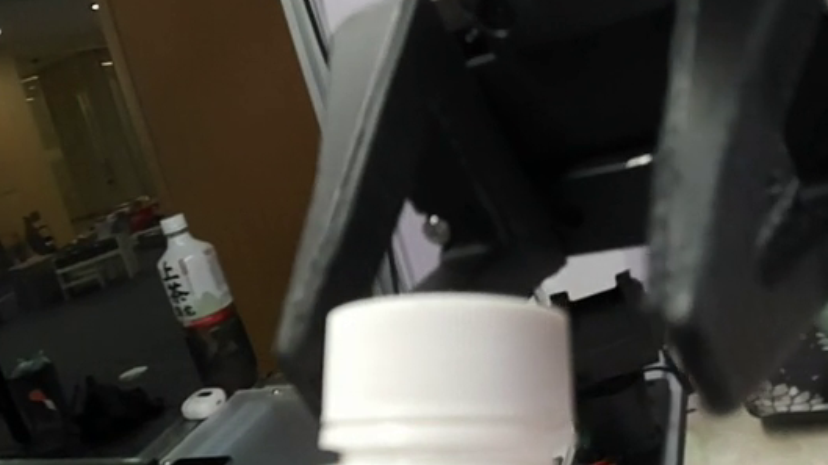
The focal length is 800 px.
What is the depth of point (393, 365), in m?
0.077
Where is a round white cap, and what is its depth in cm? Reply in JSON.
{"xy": [442, 359], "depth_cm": 7.6}
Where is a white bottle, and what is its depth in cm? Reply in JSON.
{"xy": [448, 395], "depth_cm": 7.4}
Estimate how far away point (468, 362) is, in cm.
7.6
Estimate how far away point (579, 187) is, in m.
0.158
